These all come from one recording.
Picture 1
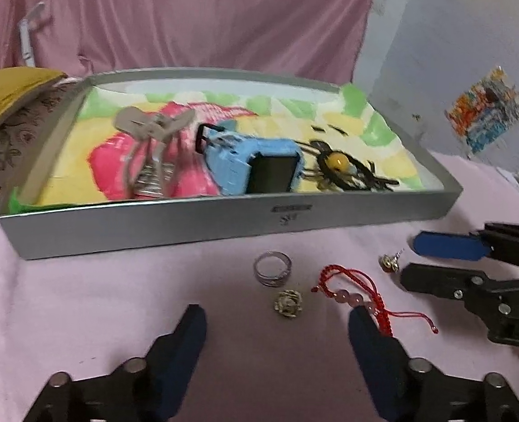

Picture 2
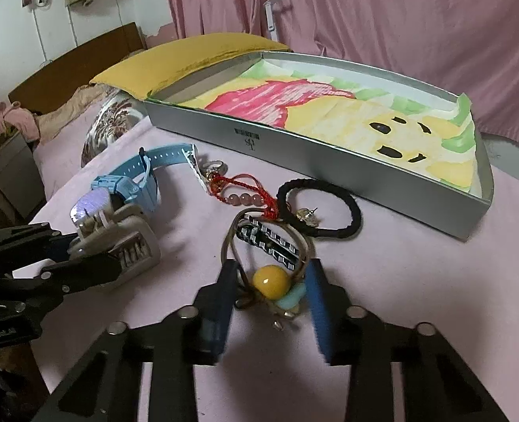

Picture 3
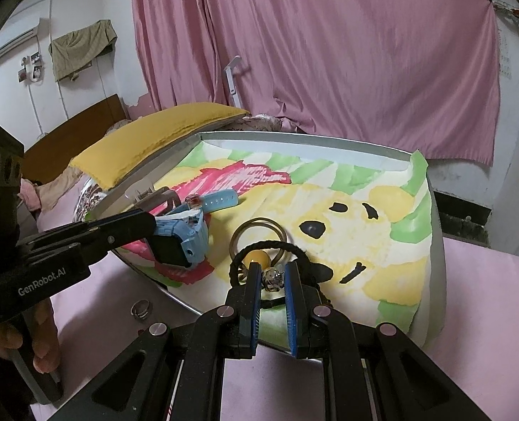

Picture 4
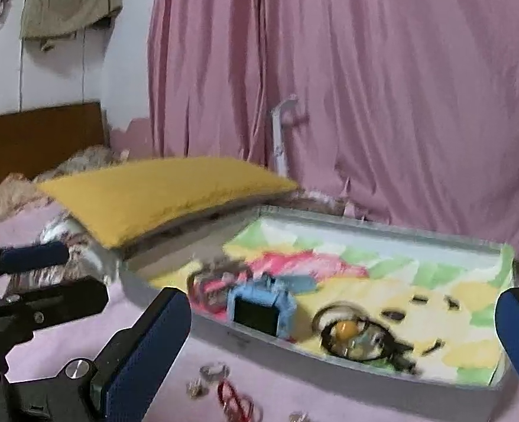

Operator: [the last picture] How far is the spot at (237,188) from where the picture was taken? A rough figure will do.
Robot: around 0.88 m
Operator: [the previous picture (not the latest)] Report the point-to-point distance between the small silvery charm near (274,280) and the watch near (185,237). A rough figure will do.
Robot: around 0.07 m
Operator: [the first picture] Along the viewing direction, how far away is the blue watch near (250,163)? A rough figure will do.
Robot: around 0.15 m
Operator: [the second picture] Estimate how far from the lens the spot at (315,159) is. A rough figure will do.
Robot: around 0.16 m
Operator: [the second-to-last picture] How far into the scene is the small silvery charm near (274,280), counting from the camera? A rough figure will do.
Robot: around 0.14 m
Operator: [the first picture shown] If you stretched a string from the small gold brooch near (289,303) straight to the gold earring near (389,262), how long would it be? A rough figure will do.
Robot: around 0.08 m
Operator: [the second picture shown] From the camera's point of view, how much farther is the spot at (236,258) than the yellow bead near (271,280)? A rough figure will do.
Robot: around 0.03 m
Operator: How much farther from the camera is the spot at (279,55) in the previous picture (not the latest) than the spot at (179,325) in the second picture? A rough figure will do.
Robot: 0.92 m
